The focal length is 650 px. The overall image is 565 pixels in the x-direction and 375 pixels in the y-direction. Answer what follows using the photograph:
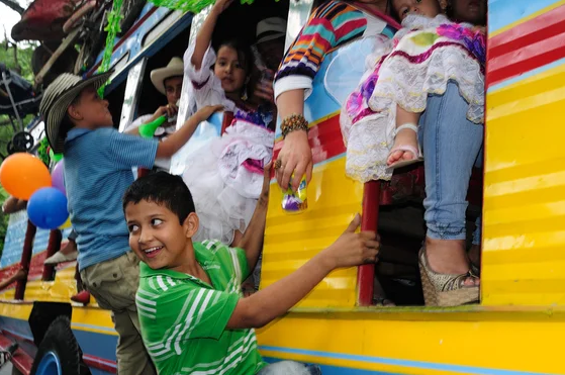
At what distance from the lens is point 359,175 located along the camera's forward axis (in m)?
1.95

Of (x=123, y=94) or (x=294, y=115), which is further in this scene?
(x=123, y=94)

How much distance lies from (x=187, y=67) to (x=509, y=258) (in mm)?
2308

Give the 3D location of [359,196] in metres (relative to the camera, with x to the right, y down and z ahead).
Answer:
(0.24, 0.03, 2.01)

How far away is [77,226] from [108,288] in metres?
0.43

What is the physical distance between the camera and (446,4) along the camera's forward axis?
2407 millimetres

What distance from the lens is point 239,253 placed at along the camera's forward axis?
97.4 inches

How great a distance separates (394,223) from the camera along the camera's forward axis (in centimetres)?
277

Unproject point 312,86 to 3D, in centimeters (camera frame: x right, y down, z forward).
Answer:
(11, -37, 238)

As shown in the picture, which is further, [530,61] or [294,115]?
[294,115]

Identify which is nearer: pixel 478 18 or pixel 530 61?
pixel 530 61

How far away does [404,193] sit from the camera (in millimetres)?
2343

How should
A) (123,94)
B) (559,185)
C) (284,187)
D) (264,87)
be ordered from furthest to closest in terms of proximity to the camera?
(123,94)
(264,87)
(284,187)
(559,185)

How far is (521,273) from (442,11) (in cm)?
123

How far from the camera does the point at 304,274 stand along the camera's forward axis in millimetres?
1913

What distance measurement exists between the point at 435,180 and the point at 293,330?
696mm

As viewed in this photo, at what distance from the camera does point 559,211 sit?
137 cm

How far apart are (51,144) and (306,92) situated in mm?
1529

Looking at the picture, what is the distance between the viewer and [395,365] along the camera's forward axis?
65.4 inches

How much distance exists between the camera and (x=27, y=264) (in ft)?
21.2

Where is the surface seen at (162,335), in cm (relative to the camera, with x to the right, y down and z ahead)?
(-36, 45, 197)

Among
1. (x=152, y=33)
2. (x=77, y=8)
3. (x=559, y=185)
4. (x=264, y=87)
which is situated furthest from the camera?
(x=77, y=8)

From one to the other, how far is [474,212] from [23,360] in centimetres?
489
